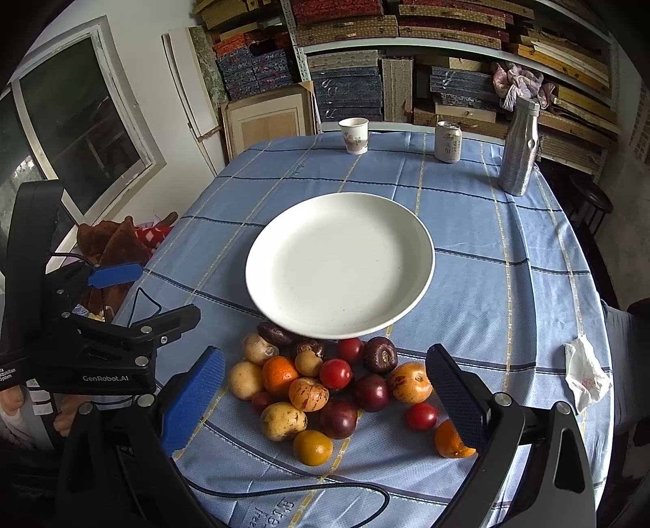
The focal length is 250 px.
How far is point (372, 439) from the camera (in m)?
0.212
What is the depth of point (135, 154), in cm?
99.4
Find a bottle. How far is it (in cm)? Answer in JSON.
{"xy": [520, 148], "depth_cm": 32.6}
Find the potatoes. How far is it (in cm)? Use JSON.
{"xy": [283, 420], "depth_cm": 20.4}
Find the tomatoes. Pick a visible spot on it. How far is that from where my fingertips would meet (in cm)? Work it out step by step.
Where the fingertips would meet: pixel (328, 345), depth ≈ 12.9 cm
Tomatoes: pixel (335, 373), depth ≈ 22.2 cm
Forward = object depth - fingertip depth = 22.2 - 12.9 = 9.3 cm
Right of the fingertips ≈ 0.7 cm
Down from the fingertips ≈ 5.4 cm
Total distance = √(forward² + right² + down²) = √(9.3² + 0.7² + 5.4²) = 10.8 cm
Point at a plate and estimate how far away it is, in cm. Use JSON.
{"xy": [340, 264], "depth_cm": 35.4}
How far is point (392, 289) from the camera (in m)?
0.313
